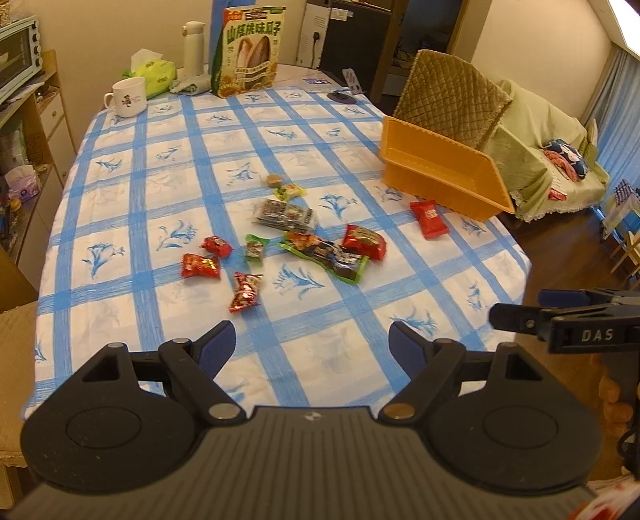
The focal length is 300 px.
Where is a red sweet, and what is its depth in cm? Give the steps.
Location: (361, 241)
Edges: (344, 235), (385, 248)
Size in the image = √((385 - 344)² + (248 - 235)²) = 43 px
Actual size ≈ 5.7 cm
Depth = focal length × actual size / size in the image = 300 × 5.7 / 43 = 39.8 cm
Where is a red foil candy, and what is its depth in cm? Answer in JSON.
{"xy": [432, 226], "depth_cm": 44.0}
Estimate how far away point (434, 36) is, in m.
3.279
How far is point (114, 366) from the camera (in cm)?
7.7
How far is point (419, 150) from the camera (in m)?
0.605
